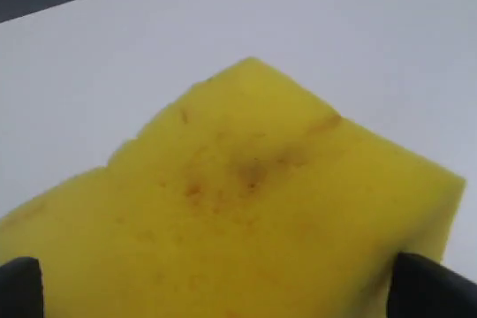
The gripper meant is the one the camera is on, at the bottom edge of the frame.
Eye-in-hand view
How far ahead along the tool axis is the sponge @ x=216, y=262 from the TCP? 1.0 centimeters
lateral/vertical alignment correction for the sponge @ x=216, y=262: left by 0.0 centimeters, up by 0.7 centimeters
